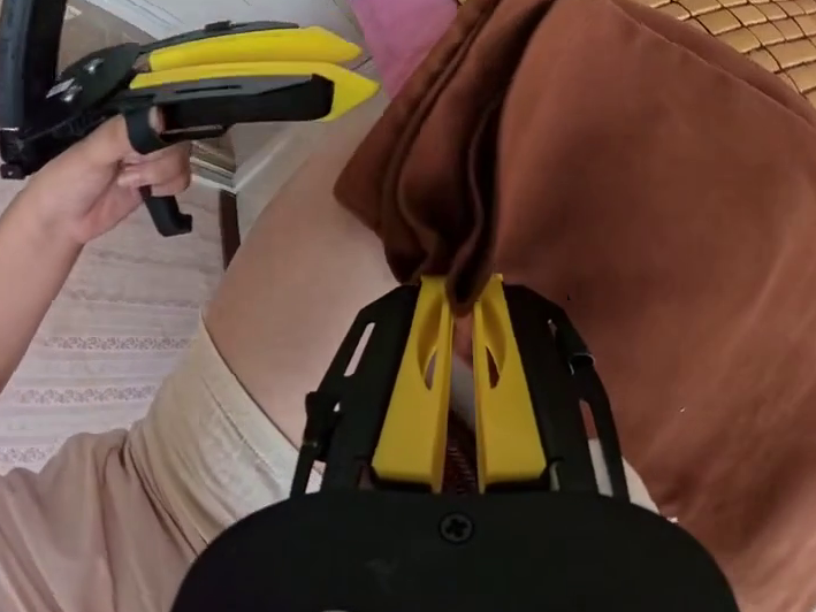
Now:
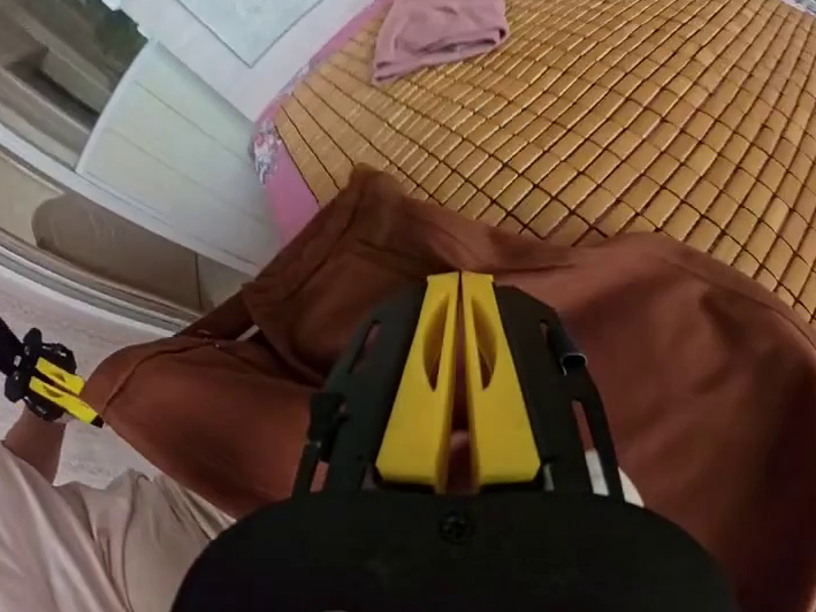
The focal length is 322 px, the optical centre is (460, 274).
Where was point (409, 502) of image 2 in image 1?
on the gripper
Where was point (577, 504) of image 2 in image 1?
on the gripper
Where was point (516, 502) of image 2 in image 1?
on the gripper
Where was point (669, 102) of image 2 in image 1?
out of view
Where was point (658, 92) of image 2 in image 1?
out of view
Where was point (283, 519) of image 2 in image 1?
on the gripper
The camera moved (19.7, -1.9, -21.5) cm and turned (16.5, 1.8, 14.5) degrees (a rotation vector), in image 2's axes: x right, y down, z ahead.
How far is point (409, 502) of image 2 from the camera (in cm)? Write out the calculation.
Match in image 1: it moves with the camera, so can't triangulate
Depth by eye ≈ 4.8 cm
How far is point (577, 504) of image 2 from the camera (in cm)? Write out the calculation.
Match in image 1: it moves with the camera, so can't triangulate
Depth by eye ≈ 4.6 cm
